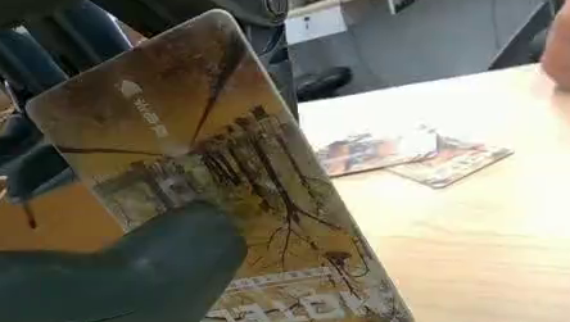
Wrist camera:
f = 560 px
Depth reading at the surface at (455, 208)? 0.287 meters
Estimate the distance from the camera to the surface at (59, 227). 0.229 meters
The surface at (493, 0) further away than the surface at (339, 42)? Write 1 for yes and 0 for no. 0
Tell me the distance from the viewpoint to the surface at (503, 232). 0.252 meters
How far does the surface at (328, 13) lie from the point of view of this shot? 2.807 meters
